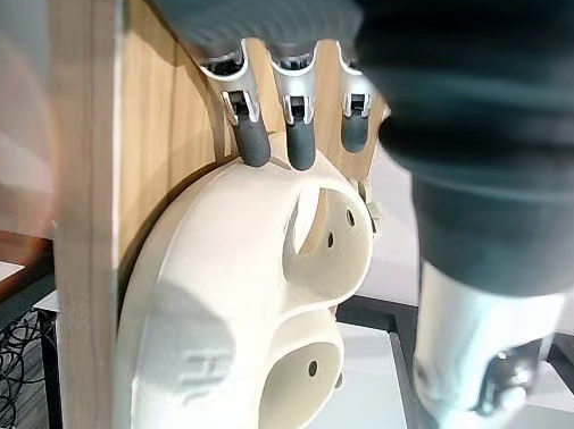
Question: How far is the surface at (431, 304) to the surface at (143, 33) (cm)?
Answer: 8.0 centimetres

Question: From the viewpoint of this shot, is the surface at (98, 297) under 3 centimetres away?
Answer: nope

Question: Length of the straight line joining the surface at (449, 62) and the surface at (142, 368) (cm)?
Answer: 9.4 centimetres

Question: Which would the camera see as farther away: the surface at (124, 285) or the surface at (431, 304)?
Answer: the surface at (124, 285)

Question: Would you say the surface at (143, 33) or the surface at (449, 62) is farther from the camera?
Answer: the surface at (143, 33)

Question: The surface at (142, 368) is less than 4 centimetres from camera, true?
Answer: nope

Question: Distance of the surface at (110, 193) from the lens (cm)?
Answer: 7.6 centimetres

